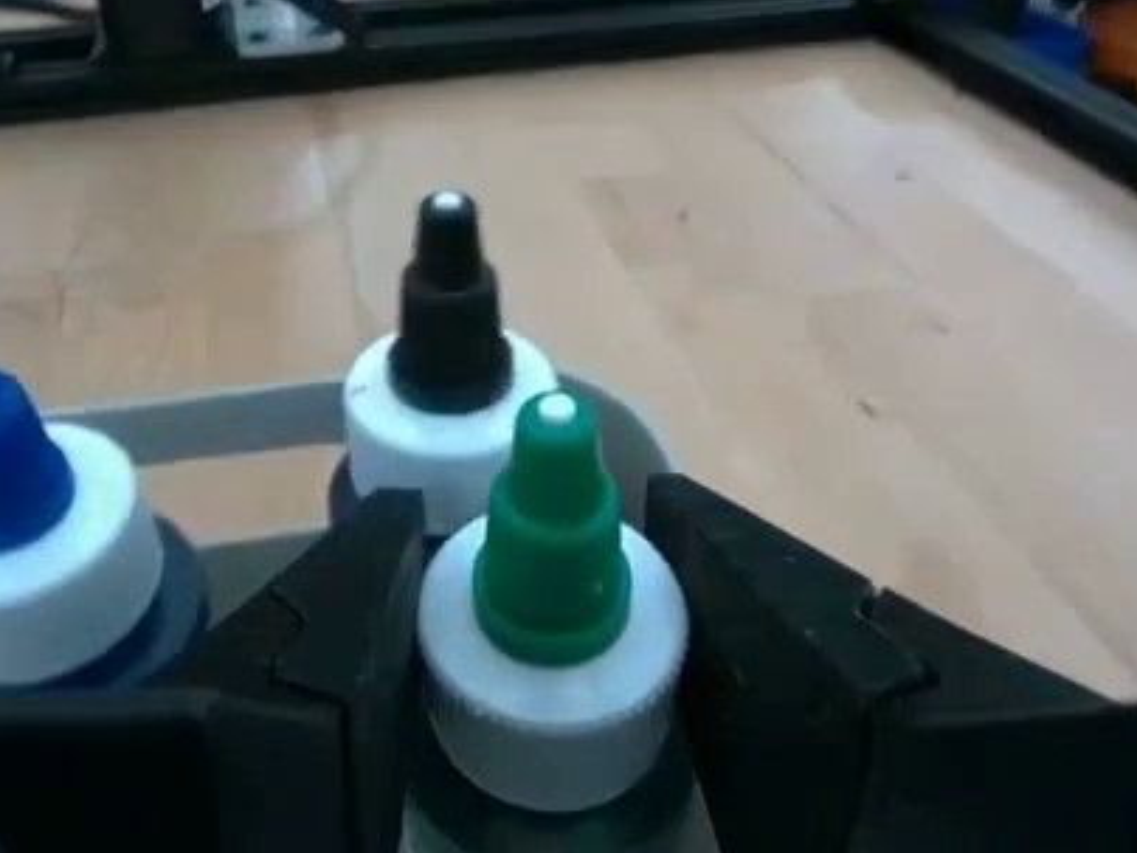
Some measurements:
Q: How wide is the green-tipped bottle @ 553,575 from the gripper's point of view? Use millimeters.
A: Close to 11 millimeters.
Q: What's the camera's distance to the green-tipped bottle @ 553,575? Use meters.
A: The depth is 0.079 meters.
